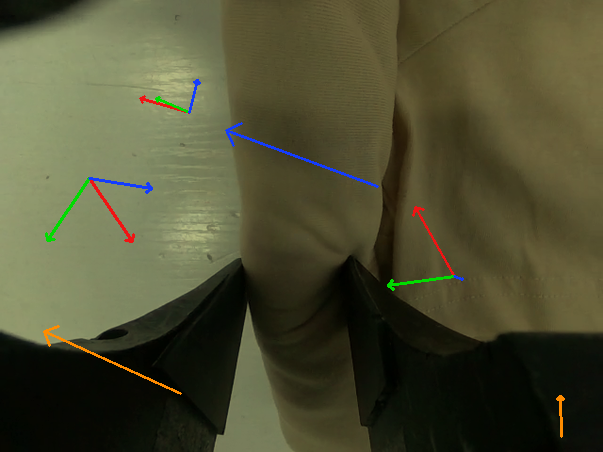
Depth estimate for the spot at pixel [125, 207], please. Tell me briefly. I'd estimate 16.3 cm.
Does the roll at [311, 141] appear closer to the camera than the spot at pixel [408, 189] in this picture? yes
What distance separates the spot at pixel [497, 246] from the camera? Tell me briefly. 14.7 cm, roughly.
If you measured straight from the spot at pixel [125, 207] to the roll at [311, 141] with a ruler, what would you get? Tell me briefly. About 9.6 cm.
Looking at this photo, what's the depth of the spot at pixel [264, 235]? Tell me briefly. Estimated at 12.8 cm.
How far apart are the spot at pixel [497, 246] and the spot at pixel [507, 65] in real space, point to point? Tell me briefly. About 6.7 cm.
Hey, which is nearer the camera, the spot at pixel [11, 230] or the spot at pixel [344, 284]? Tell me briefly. The spot at pixel [344, 284].
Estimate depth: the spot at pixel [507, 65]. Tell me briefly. 13.0 cm or so.
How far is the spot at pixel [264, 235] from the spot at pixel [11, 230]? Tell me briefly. Roughly 13.0 cm in a straight line.
